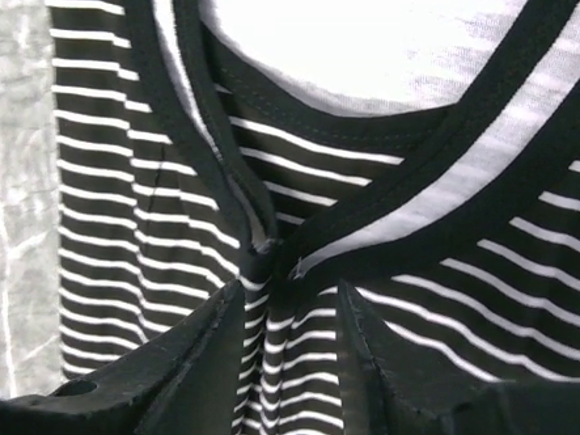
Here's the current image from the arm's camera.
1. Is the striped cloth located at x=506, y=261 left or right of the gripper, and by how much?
The sideways correction needed to align the end effector with the striped cloth located at x=506, y=261 is 0.064 m right.
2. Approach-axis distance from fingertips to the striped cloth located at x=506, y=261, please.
The along-axis distance from the fingertips to the striped cloth located at x=506, y=261 works out to 0.008 m.
